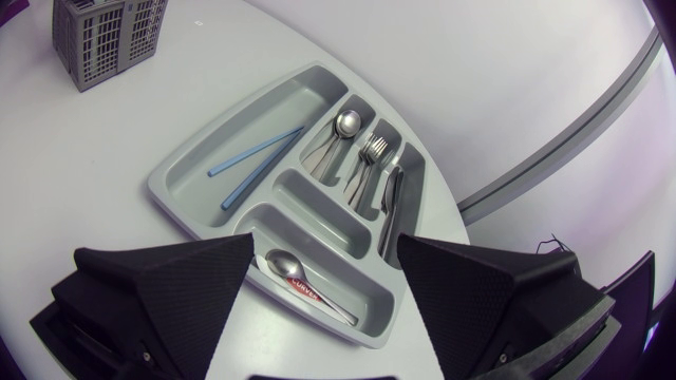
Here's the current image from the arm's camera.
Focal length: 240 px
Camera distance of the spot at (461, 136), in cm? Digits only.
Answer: 67.7
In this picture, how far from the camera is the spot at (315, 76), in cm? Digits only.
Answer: 41.1
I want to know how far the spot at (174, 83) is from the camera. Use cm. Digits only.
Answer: 26.8
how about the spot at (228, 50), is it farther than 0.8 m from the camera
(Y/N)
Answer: N
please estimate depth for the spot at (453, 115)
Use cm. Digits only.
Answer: 64.2
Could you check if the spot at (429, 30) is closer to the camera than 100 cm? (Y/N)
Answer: Y
